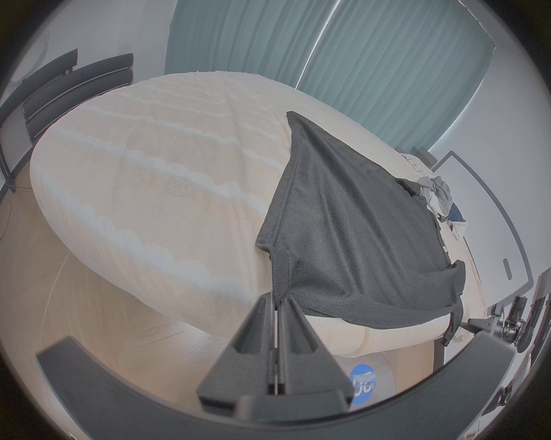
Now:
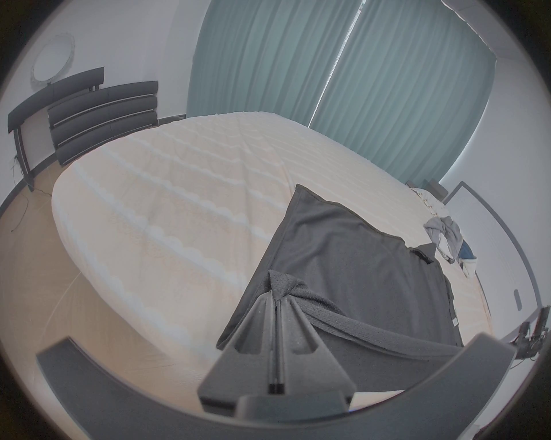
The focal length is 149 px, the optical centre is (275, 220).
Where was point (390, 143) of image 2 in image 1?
[380, 108]
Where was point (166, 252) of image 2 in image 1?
[145, 169]
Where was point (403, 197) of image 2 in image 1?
[393, 156]
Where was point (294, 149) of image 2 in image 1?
[282, 100]
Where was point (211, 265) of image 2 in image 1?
[197, 178]
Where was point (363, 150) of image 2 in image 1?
[352, 114]
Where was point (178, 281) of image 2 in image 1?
[157, 195]
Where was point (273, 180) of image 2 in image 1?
[263, 117]
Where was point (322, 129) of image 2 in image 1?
[310, 92]
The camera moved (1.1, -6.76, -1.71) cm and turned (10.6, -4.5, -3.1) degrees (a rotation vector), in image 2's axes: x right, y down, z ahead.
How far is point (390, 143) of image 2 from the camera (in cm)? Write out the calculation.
Same point in image 1: (380, 108)
Lens distortion: too large to triangulate
Depth ≈ 122.0 cm
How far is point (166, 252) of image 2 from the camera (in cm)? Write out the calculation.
Same point in image 1: (145, 169)
Lens distortion: too large to triangulate
Depth ≈ 14.1 cm
